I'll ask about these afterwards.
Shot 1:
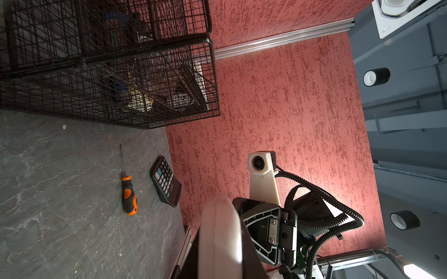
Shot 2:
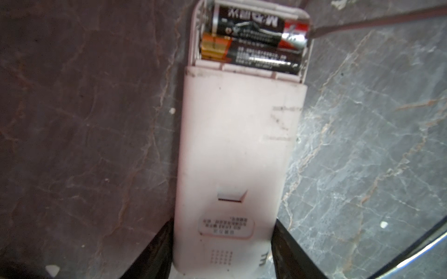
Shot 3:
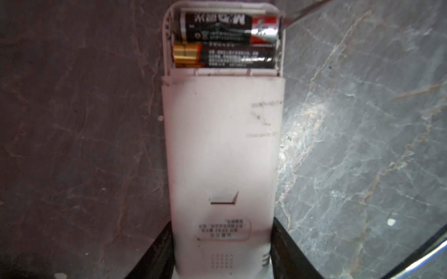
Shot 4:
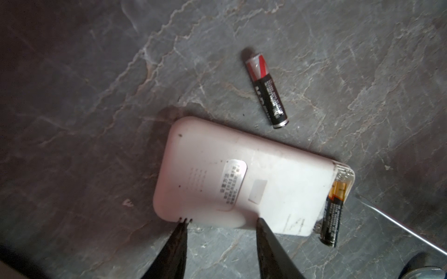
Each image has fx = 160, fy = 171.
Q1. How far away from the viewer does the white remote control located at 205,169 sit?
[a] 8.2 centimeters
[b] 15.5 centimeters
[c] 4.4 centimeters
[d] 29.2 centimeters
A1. [a]

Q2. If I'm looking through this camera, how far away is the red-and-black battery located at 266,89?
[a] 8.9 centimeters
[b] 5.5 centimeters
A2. [a]

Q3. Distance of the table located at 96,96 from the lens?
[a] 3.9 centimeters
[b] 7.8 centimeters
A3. [b]

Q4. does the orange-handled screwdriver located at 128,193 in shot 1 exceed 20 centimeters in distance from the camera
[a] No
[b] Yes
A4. [b]

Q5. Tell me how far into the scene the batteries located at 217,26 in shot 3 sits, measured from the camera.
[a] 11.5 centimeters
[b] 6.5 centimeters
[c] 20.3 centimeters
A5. [b]

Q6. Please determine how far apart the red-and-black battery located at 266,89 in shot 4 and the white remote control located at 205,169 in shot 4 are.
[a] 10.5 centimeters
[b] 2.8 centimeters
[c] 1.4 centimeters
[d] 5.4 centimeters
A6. [d]

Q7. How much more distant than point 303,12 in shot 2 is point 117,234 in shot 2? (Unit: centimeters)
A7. 2.2 centimeters

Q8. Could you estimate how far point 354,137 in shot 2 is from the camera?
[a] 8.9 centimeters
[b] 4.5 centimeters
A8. [a]

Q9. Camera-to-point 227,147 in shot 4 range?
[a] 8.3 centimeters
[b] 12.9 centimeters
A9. [a]

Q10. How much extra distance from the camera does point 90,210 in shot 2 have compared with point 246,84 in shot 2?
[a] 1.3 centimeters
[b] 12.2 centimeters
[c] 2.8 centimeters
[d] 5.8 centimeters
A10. [c]

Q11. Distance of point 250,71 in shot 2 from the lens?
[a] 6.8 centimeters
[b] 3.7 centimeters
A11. [a]

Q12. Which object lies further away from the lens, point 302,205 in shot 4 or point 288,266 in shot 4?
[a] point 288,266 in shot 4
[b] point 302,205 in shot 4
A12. [b]

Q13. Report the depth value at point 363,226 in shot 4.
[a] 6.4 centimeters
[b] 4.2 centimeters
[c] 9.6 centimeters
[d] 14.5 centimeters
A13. [d]

